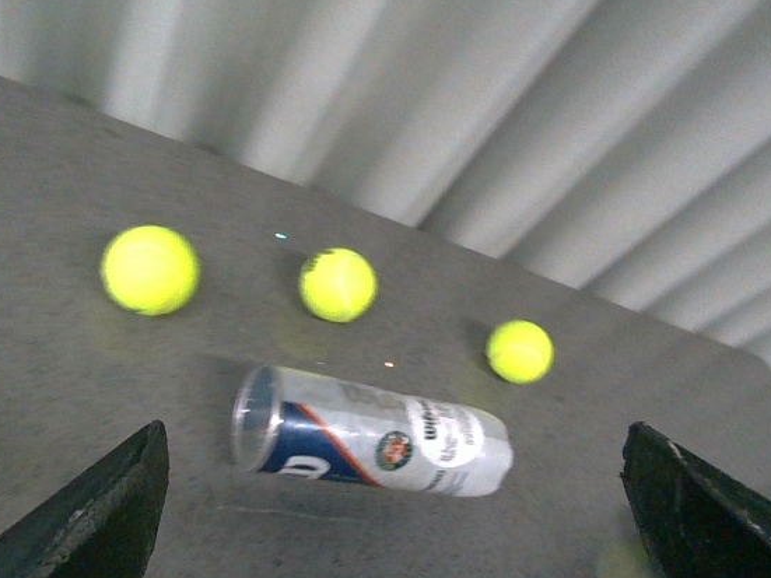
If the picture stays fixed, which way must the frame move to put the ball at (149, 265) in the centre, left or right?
left
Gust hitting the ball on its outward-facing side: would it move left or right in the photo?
right
